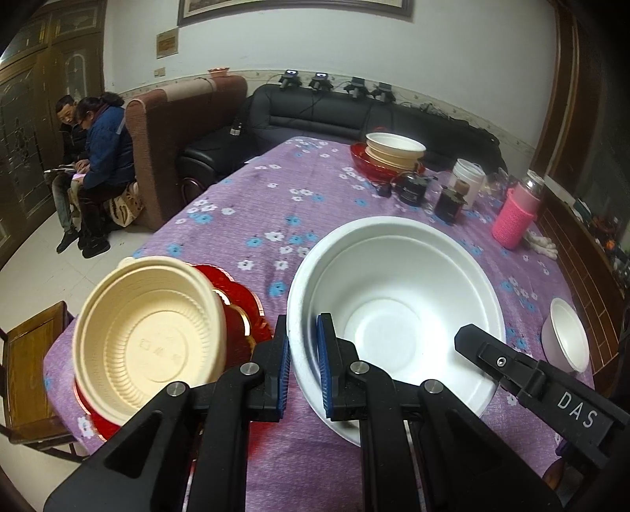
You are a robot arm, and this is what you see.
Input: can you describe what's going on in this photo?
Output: a black gripper is reaching over a table with a purple flowered cloth, where there are bowls, a pink bottle and some jars. behind the table are a black sofa and a brown armchair. two people are sitting off to the left near a dark wooden door.
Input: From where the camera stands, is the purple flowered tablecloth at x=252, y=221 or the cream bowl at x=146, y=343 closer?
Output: the cream bowl
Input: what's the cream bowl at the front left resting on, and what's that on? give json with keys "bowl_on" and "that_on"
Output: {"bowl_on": "red tray or plate", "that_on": "table with a cloth"}
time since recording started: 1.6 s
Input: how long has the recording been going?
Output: 1.6 seconds
